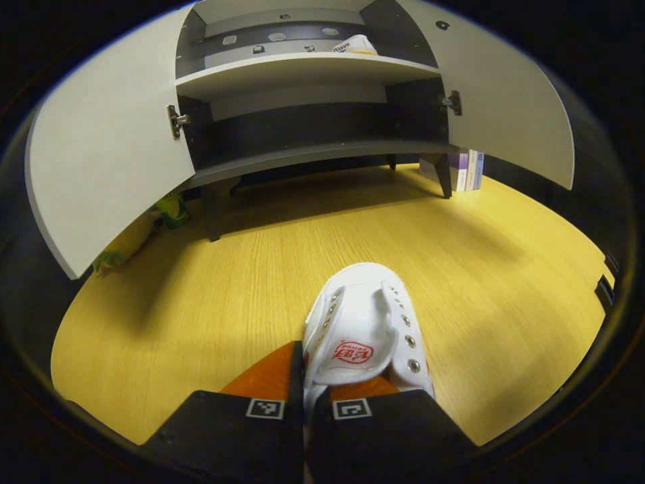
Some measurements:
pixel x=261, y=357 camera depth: 16.0 cm.
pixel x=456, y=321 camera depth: 16.6 cm.
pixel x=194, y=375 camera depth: 13.7 cm.
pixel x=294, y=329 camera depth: 18.7 cm.
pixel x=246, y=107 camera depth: 43.7 cm.
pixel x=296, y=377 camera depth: 9.1 cm.
